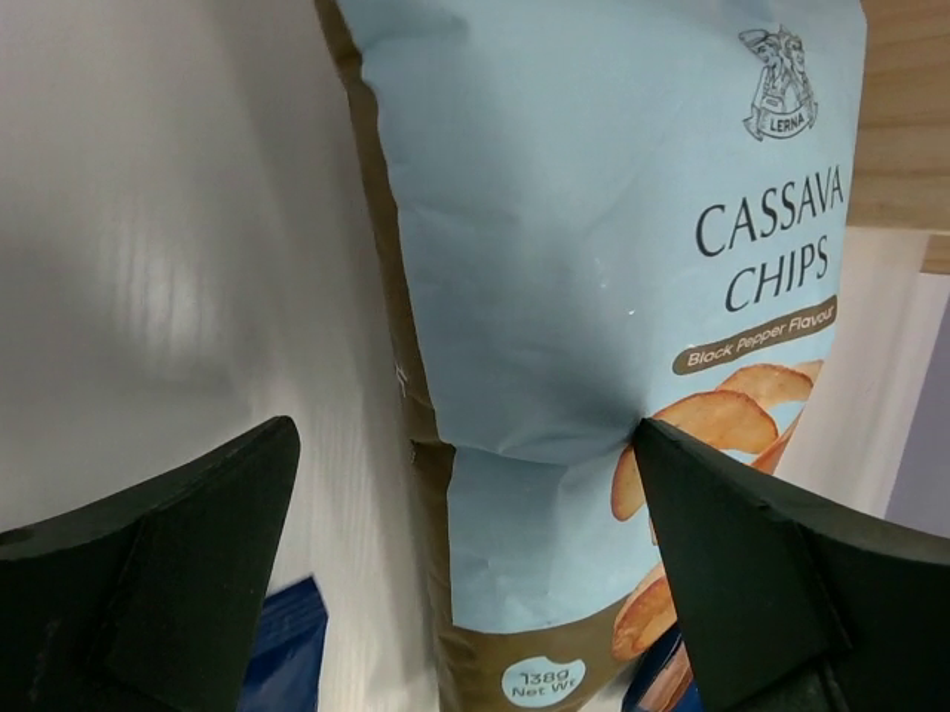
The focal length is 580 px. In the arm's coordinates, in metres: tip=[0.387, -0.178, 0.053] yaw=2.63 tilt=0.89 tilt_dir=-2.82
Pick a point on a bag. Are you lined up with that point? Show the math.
Bag: at (609, 181)
Spot straight below the gripper: (470, 436)
Offset right in the picture ≈ 0.008 m
Offset up in the picture ≈ 0.062 m
Picture right, in the arm's axes = (cos(yaw), sin(yaw)) = (cos(2.63), sin(2.63)) = (-0.872, 0.490)
Picture up, in the arm's axes = (-sin(yaw), cos(yaw)) = (-0.490, -0.872)
Move = offset right · picture right + offset up · picture up = 0.008 · (-0.872, 0.490) + 0.062 · (-0.490, -0.872) = (-0.037, -0.050) m
Goal = tip + move = (0.387, -0.178) + (-0.037, -0.050) = (0.350, -0.228) m
Distance to move = √((-0.037)² + (-0.050)²) = 0.062 m
Lined up (within 0.02 m)? 0.062 ≥ 0.02, so no
